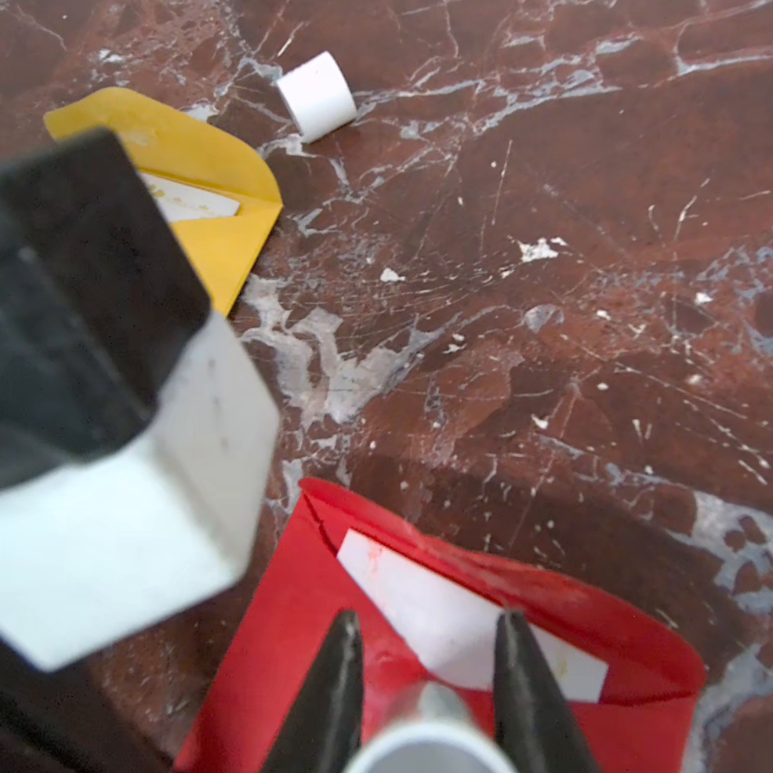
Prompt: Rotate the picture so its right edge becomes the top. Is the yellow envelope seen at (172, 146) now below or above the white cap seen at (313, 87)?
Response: Below

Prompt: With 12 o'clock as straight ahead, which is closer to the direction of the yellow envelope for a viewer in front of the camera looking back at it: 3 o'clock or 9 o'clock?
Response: 3 o'clock

